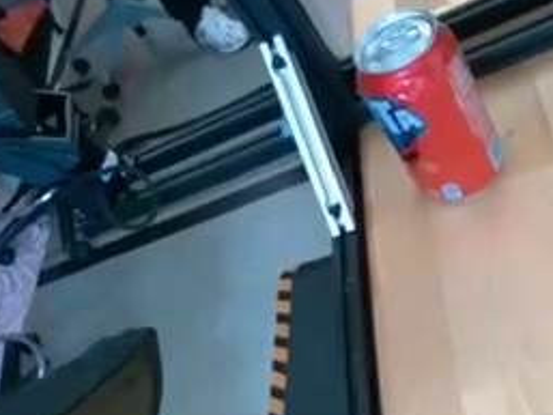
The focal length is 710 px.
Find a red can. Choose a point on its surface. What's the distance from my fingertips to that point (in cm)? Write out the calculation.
Where the fingertips would meet: at (398, 370), depth ≈ 10.9 cm
Red can: at (418, 87), depth ≈ 41.4 cm
Forward = object depth - fingertip depth = 41.4 - 10.9 = 30.5 cm
Right of the fingertips ≈ 4.1 cm
Down from the fingertips ≈ -11.4 cm
Total distance = √(forward² + right² + down²) = √(30.5² + 4.1² + (-11.4)²) = 32.8 cm
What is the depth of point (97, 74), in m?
2.960
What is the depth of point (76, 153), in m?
0.614
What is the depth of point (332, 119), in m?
0.572
